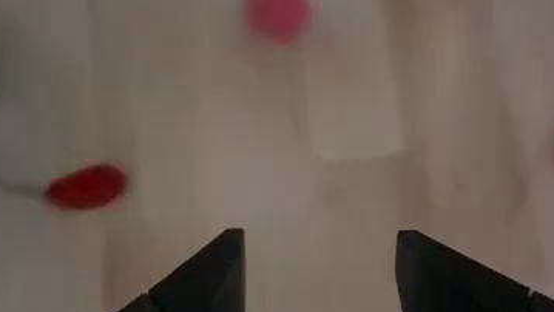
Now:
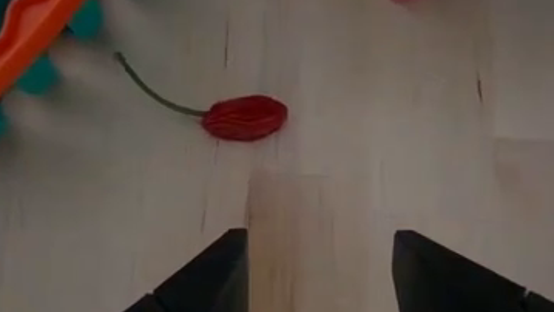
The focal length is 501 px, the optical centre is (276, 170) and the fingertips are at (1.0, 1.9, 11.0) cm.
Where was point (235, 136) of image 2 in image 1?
[84, 204]
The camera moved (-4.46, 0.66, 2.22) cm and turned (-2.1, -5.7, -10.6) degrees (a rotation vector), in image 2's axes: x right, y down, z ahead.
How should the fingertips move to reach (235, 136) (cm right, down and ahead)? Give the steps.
In image 1: (84, 204)
Lens distortion: small
Corrected for the turn = (84, 204) rotated by (2.1, 5.7, 10.6) degrees = (138, 155)
Shift in x = 138 - 235 = -97 px
Pixels from centre = 138 - 276 = -138 px
Depth = (focal length × move right - pixels from centre × move ahead) / shift = (501 × (-4.46) - (-138) × 2.22) / (-97) = (-2234.46 - (-306.36)) / (-97) = -1928.1 / (-97) = 19.9 cm
Right of the camera = (x - centre x) × depth / focal length = (235 - 276) × 19.9 / 501 = -1.6 cm
Down from the camera = (y - centre y) × depth / focal length = (136 - 170) × 19.9 / 501 = -1.4 cm
From the fingertips = (right, down, depth) - fingertips = (-1.6, -1.4, 19.9) - (1.0, 1.9, 11.0) = (-2.6, -3.3, 8.9) cm
Between the fingers? no
